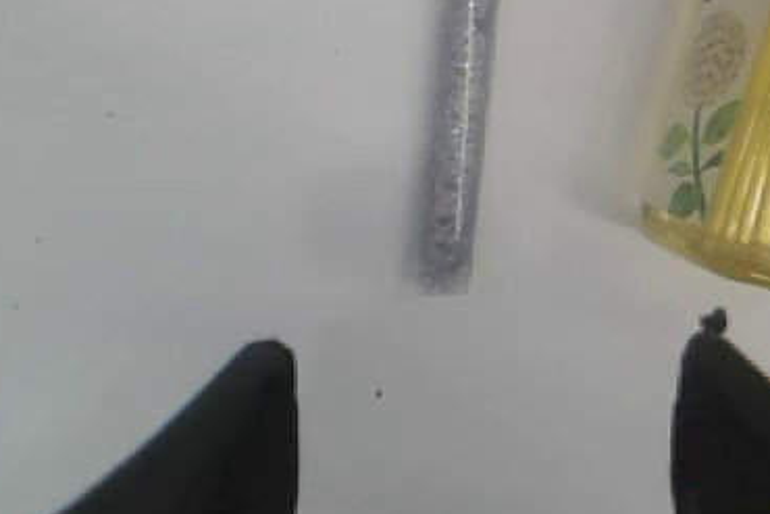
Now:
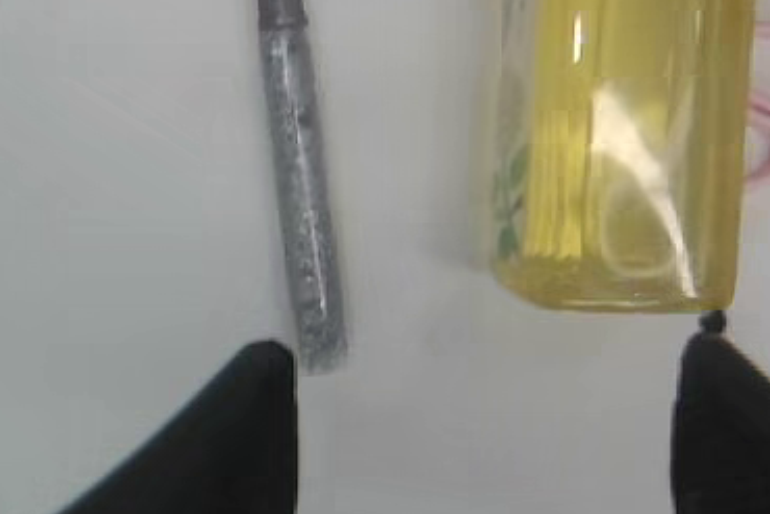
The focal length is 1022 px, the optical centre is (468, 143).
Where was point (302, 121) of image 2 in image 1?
[479, 25]
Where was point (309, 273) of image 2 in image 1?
[453, 188]
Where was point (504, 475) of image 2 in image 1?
[593, 441]
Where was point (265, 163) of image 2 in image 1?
[426, 65]
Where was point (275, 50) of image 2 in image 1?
out of view
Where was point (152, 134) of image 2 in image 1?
[318, 7]
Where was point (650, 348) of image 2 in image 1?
[766, 342]
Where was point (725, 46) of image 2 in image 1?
out of view
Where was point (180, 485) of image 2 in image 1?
on the gripper
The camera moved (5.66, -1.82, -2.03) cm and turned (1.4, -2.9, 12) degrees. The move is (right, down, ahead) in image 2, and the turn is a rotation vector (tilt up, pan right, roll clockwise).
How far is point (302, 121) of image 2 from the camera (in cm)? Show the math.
In image 1: (479, 25)
Lens distortion: small
With the camera's turn undone = (479, 25) rotated by (-1.4, 2.9, -12) degrees = (508, 45)
Disparity in x = 508 - 302 = 206 px
Pixels from centre = 508 - 468 = 40 px
Depth = (focal length * move right - pixels from centre * move ahead) / disparity = (1022 * 5.66 - 40 * (-2.03)) / 206 = (5784.52 - (-81.2)) / 206 = 5865.72 / 206 = 28.5 cm
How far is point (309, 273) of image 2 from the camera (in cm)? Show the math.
In image 1: (453, 188)
Lens distortion: small
With the camera's turn undone = (453, 188) rotated by (-1.4, 2.9, -12) degrees = (517, 210)
Disparity in x = 517 - 309 = 208 px
Pixels from centre = 517 - 468 = 49 px
Depth = (focal length * move right - pixels from centre * move ahead) / disparity = (1022 * 5.66 - 49 * (-2.03)) / 208 = (5784.52 - (-99.47)) / 208 = 5883.99 / 208 = 28.3 cm
